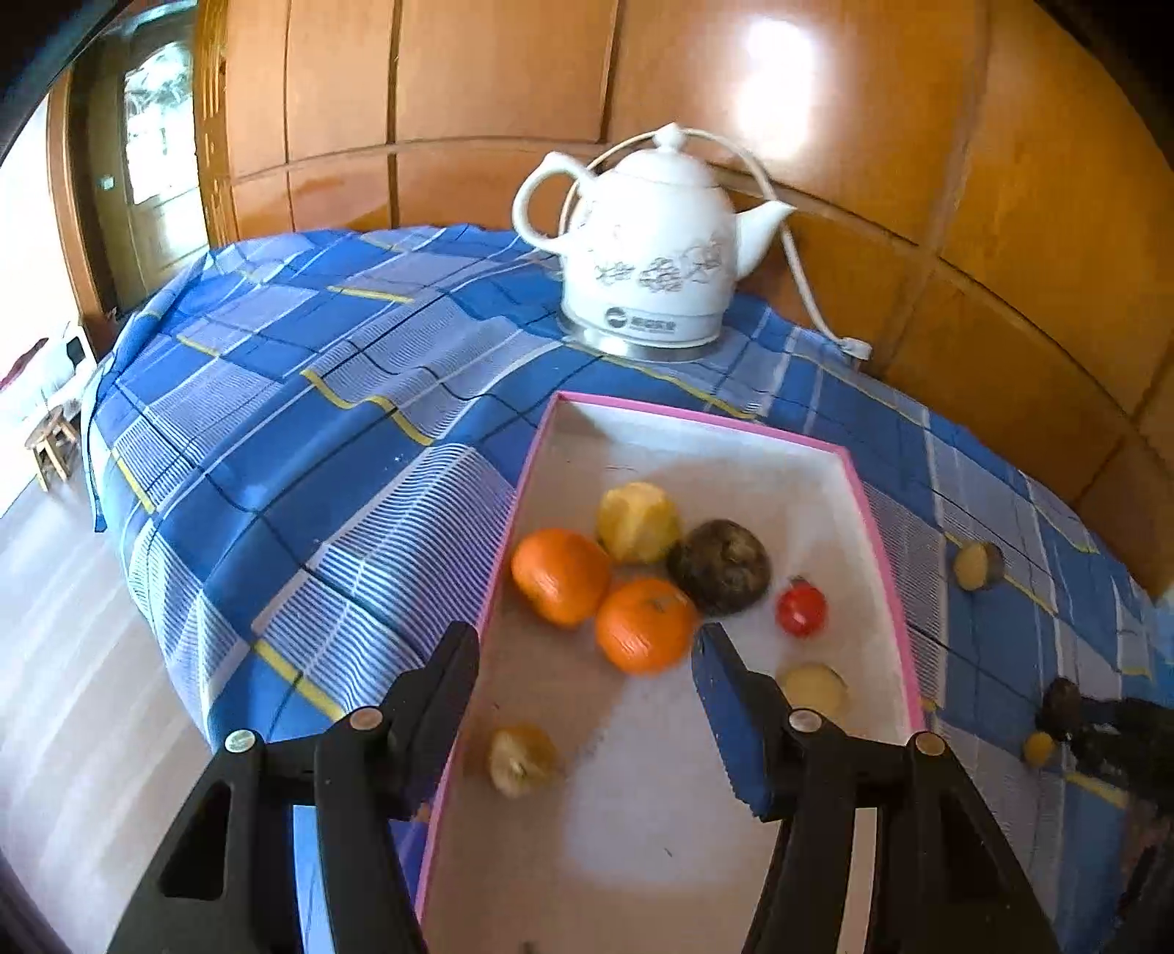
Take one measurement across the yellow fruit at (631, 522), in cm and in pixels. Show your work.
True size ≈ 4.0 cm
Edges: (596, 522), (679, 522)
Size in pixels = 679 - 596 = 83 px
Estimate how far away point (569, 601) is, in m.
0.171
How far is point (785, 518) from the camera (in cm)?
24.9
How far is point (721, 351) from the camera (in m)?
0.384
